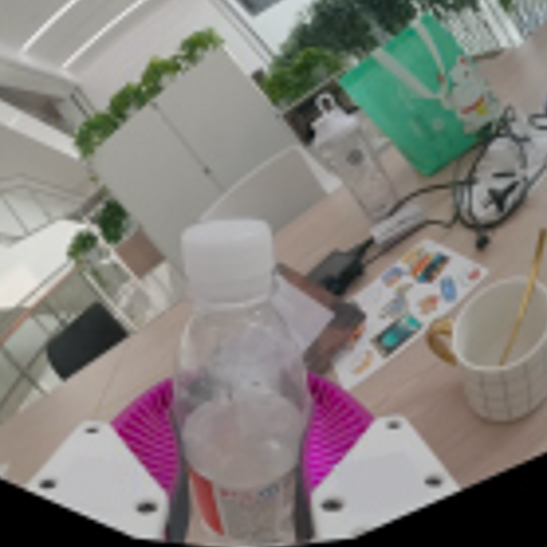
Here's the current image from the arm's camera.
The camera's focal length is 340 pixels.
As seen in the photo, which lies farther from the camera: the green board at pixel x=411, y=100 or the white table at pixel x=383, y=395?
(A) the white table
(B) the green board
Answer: (B)
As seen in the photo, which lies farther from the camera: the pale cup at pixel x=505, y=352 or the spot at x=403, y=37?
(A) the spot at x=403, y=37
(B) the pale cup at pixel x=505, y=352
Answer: (A)
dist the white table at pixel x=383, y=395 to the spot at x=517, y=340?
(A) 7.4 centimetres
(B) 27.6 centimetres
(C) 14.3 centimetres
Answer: (C)
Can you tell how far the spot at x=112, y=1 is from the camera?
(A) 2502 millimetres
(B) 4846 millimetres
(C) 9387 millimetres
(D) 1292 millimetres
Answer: (B)
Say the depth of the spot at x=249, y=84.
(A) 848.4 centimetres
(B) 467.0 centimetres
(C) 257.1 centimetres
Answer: (C)
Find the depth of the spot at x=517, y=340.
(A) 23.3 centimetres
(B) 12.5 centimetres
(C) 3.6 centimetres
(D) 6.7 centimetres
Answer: (A)
